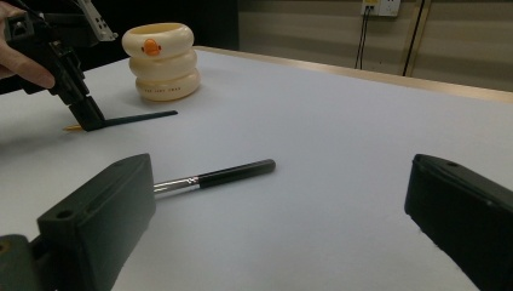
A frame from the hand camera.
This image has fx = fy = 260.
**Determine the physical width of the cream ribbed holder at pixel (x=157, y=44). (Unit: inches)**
around 3.8 inches

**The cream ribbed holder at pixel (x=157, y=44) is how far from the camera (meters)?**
around 0.348 meters

